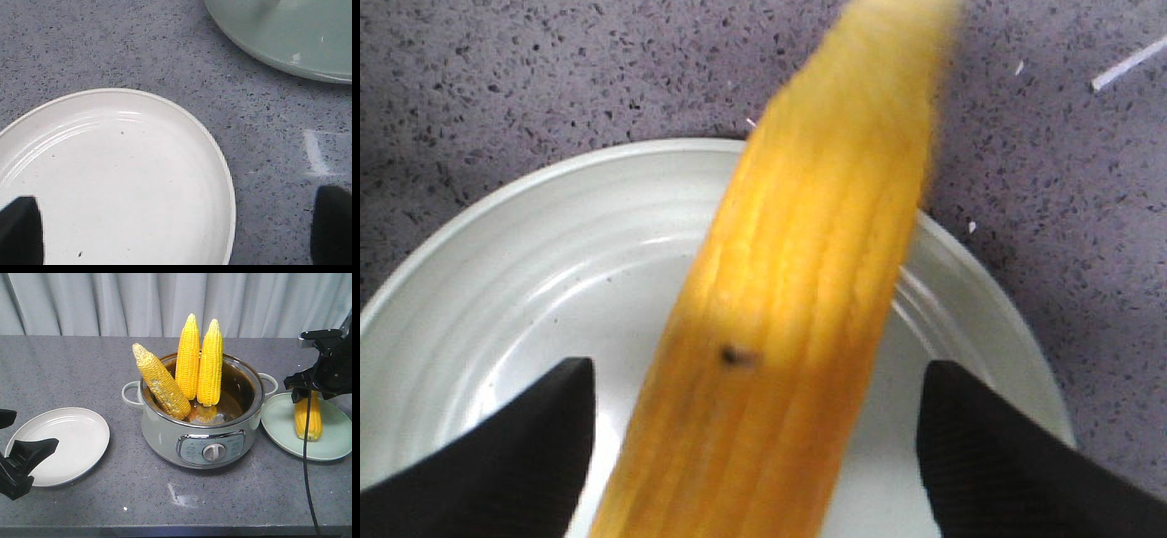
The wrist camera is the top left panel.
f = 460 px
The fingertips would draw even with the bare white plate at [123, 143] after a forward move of 20.8cm.
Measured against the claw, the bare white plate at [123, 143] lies left.
